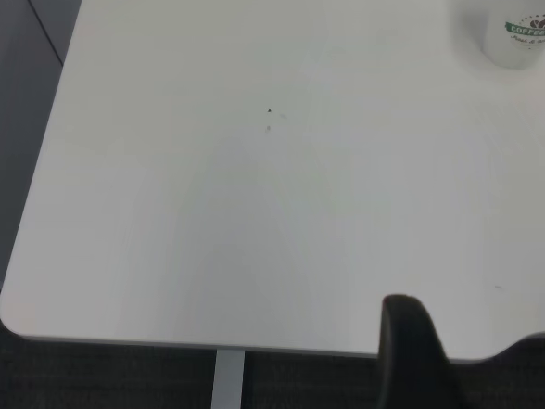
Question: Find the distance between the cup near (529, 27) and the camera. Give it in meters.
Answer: About 0.518 meters

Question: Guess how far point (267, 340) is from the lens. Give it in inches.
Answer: About 18.2 inches

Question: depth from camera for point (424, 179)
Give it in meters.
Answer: About 0.523 meters

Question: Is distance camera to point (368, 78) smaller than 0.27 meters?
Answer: No

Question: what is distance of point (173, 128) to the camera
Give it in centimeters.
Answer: About 55.6 centimeters

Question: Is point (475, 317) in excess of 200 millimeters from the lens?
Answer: Yes

